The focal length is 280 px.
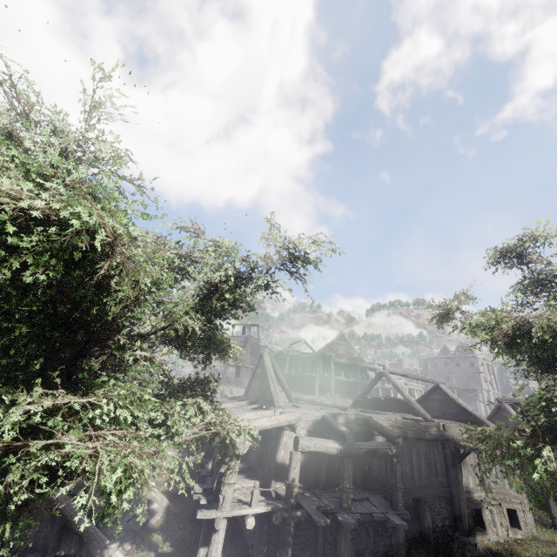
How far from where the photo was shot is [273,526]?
11375 millimetres

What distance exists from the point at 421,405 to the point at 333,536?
552 inches

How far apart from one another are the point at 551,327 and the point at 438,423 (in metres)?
13.2

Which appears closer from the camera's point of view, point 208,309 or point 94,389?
point 94,389

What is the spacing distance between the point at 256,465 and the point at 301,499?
11.8ft

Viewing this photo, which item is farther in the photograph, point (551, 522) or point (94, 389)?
point (551, 522)

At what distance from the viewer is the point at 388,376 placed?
65.6 feet

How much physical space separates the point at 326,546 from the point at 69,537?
10.7 m

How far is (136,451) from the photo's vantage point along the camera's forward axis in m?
3.97

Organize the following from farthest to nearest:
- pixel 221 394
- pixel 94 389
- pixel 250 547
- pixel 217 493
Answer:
pixel 221 394 → pixel 250 547 → pixel 217 493 → pixel 94 389

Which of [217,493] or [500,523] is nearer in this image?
[217,493]

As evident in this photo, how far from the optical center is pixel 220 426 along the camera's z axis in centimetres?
857

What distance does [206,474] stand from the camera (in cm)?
1291

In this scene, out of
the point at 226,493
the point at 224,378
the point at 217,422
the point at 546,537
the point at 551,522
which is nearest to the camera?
the point at 217,422

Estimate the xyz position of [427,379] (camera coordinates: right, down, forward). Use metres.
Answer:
(11.40, 7.68, 21.27)

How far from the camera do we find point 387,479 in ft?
44.1

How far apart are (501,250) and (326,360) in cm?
3093

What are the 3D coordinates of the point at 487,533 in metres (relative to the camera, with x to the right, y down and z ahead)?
(10.42, 12.67, 13.86)

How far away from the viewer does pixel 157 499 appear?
51.0 feet

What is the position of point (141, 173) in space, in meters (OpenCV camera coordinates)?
(-2.64, -2.02, 5.37)

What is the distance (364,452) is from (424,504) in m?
5.73

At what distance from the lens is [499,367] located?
61.0 m

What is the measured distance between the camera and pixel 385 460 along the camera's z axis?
13.8 meters
